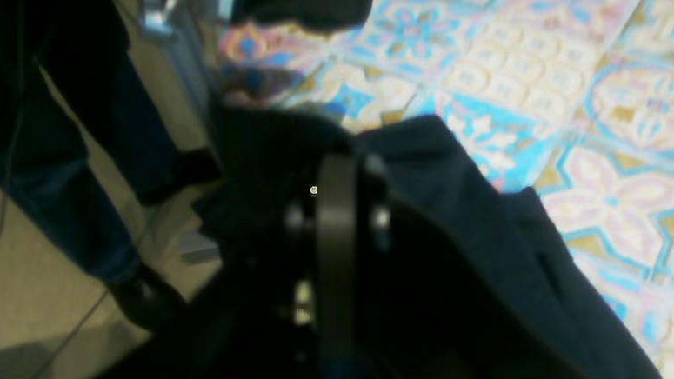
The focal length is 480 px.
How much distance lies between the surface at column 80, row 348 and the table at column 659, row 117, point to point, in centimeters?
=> My estimate is 124.6 cm.
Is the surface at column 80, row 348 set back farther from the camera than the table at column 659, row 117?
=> yes
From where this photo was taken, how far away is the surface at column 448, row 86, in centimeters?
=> 34.5 cm or so.
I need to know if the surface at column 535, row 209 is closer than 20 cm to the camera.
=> no
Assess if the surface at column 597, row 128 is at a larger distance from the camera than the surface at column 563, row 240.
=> yes
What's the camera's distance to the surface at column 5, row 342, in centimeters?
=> That's 116.5 cm.
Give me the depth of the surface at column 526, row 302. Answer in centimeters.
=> That's 23.9 cm.
